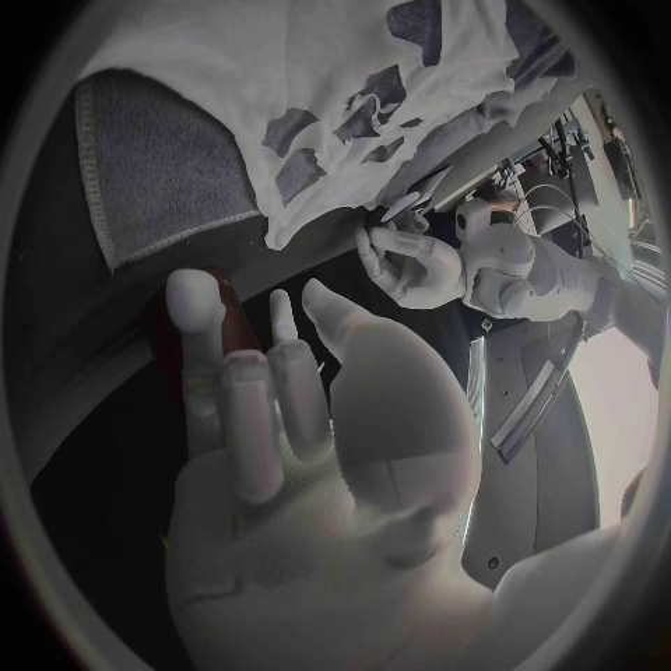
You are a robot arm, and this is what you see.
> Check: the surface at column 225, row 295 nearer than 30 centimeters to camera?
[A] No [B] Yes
B
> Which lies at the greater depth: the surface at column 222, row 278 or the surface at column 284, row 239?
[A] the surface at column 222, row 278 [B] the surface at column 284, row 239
B
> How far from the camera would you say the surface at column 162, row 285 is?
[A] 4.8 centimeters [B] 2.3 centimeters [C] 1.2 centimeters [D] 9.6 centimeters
D
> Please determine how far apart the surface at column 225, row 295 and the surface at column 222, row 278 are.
1.4 centimeters
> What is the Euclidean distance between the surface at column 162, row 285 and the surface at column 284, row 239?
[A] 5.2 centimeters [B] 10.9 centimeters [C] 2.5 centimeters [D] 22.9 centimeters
B
